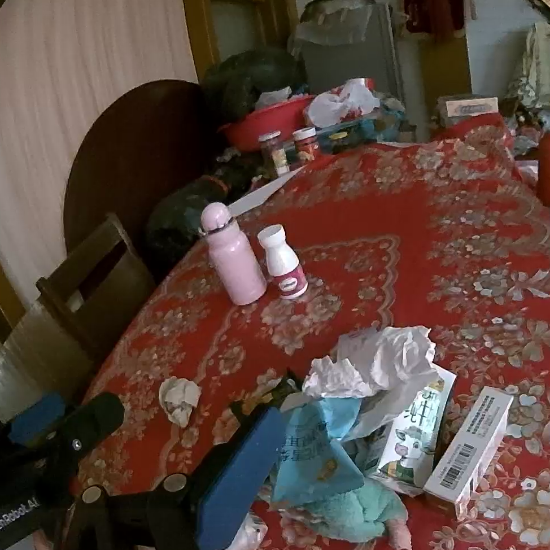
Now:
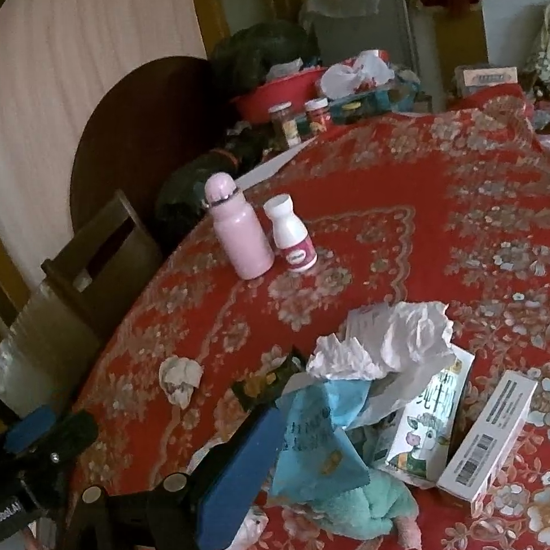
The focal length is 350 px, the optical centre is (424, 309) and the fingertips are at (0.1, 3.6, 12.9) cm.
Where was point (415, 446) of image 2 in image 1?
[403, 456]
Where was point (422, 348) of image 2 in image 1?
[407, 367]
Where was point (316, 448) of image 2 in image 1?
[313, 457]
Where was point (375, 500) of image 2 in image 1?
[367, 504]
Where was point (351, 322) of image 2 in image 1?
[341, 346]
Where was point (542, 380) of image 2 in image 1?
[519, 396]
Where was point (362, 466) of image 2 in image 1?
[355, 471]
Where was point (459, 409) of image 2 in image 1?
[443, 423]
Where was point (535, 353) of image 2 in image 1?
[513, 371]
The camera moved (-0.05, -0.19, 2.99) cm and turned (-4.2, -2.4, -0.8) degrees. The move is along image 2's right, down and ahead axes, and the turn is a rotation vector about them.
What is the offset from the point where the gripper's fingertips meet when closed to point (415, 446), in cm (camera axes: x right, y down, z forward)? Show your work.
Same point in image 1: (403, 456)
Lens distortion: too large to triangulate
Depth: about 23.0 cm
Right of the camera: about -0.6 cm
Down from the camera: about 9.6 cm
From the fingertips = (right, down, depth) - fingertips = (-0.6, 9.6, 23.0) - (0.1, 3.6, 12.9) = (-0.7, 6.0, 10.1) cm
Between the fingers? no
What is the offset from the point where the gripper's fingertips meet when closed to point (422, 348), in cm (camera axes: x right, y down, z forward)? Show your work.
Same point in image 1: (407, 367)
Lens distortion: small
Corrected for the turn = (407, 367) rotated by (4.2, 2.4, 0.8) degrees = (421, 341)
Shift in y = 341 - 348 = -7 px, too small to triangulate
Depth: about 24.3 cm
Right of the camera = (x - centre x) * depth / focal length = (422 - 424) * 24.3 / 350 = -0.1 cm
Down from the camera = (y - centre y) * depth / focal length = (348 - 309) * 24.3 / 350 = 2.7 cm
From the fingertips = (right, down, depth) - fingertips = (-0.1, 2.7, 24.3) - (0.1, 3.6, 12.9) = (-0.2, -0.9, 11.4) cm
Between the fingers? no
